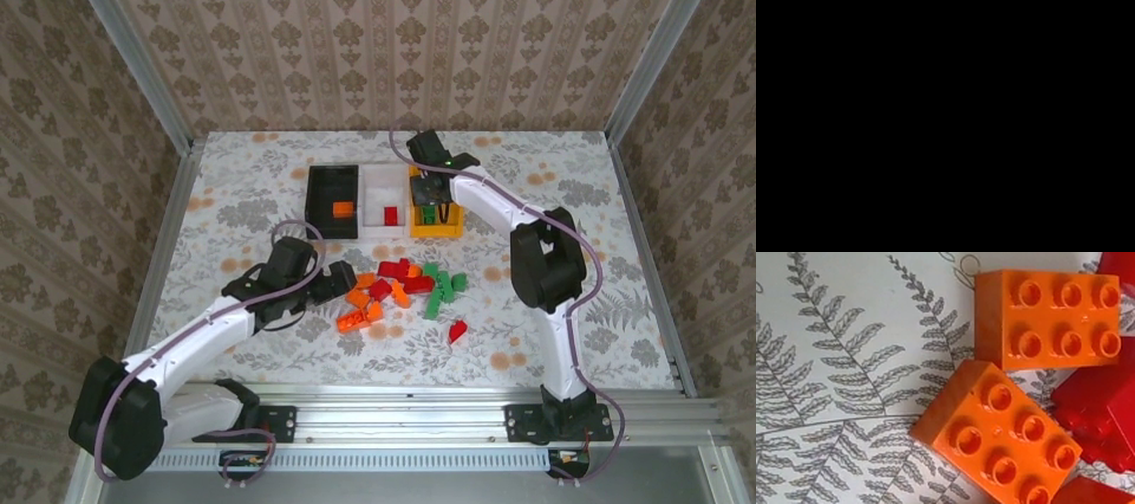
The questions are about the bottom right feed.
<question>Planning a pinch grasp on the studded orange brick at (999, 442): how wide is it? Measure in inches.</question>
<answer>roughly 1.2 inches</answer>
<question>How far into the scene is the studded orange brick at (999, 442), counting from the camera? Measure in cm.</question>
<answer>It's roughly 17.1 centimetres from the lens.</answer>
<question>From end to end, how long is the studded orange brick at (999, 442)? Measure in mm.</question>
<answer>51 millimetres or so.</answer>
